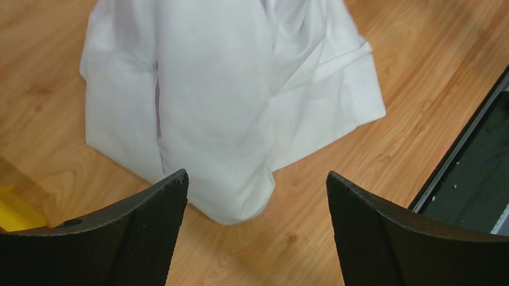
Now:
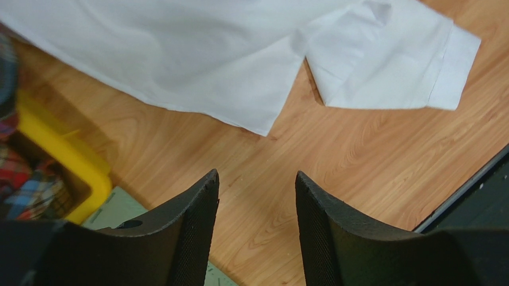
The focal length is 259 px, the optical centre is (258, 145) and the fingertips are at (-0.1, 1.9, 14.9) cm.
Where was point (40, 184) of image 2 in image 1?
out of view
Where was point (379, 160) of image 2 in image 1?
[320, 184]
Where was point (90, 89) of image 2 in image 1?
[30, 148]
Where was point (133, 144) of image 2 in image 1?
[69, 195]
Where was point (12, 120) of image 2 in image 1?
out of view
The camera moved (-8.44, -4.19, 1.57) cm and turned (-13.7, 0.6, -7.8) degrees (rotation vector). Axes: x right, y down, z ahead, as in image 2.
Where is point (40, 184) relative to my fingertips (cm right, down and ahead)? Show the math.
Match in image 1: out of view, so can't triangulate
Depth ≈ 21.2 cm
Right of the camera ≈ -18.1 cm
Down from the camera ≈ 3.2 cm
From the fingertips = (right, down, depth) - fingertips = (-18.1, 3.2, 21.2) - (-0.1, 1.9, 14.9) = (-18.0, 1.3, 6.3) cm
Would closing now pinch that exact spot? no
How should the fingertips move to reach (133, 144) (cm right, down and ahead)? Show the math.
Match in image 1: (69, 195)
Lens distortion: small
With the camera's turn undone = (69, 195) rotated by (13.7, -0.6, 7.8) degrees = (65, 107)
Disparity in x = 65 - 133 = -68 px
Pixels from centre = 65 - 258 = -193 px
Depth = (focal length · move right - pixels from centre · move ahead) / disparity = (259 · (-8.44) - (-193) · 1.57) / (-68) = (-2185.96 - (-303.01)) / (-68) = -1882.95 / (-68) = 27.7 cm
Right of the camera = (x - centre x) · depth / focal length = (133 - 258) · 27.7 / 259 = -13.4 cm
Down from the camera = (y - centre y) · depth / focal length = (144 - 145) · 27.7 / 259 = -0.1 cm
From the fingertips = (right, down, depth) - fingertips = (-13.4, -0.1, 27.7) - (-0.1, 1.9, 14.9) = (-13.3, -2.0, 12.8) cm
Would closing now pinch that exact spot? no
